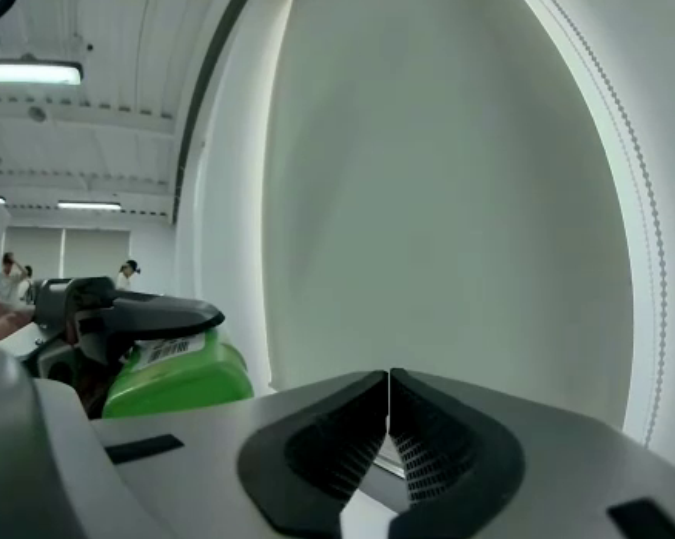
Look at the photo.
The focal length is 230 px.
The camera is separated from the spot at (x=355, y=447) by 8.6 cm.
The spot at (x=367, y=387) sits 9.3 cm from the camera.
A string stretched from the spot at (x=250, y=435) to the spot at (x=478, y=430) would measure 6.7 cm.
The z-distance from the camera to the spot at (x=250, y=435) is 6.2 cm.
